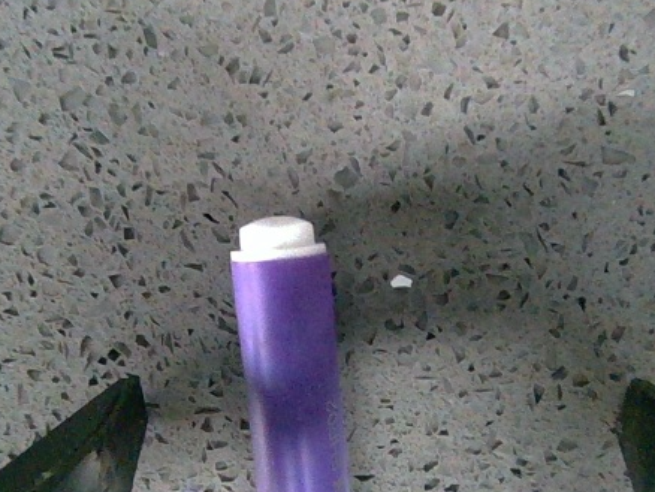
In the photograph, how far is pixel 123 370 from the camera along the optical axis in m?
0.105

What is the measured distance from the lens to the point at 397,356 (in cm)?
10.4

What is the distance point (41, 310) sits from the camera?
0.347ft

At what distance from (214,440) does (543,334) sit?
2.41 inches

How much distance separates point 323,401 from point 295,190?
3.6 centimetres

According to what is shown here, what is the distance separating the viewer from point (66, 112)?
0.344 ft

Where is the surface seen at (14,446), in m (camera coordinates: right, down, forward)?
(-0.058, 0.037, 0.107)

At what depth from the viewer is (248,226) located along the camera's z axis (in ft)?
0.310

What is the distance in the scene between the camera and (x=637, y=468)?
0.318ft

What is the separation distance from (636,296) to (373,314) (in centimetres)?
4.5

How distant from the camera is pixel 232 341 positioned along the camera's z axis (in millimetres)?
105

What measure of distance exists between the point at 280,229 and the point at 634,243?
0.199 ft

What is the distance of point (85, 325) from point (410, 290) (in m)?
0.058

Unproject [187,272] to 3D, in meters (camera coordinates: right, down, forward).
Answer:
(-0.025, 0.005, 0.105)

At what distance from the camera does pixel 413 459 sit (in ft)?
0.342

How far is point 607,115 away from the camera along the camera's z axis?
0.334 feet

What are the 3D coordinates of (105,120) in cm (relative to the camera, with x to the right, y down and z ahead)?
(-3.9, -2.2, 10.5)

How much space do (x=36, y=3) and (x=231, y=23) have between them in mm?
34
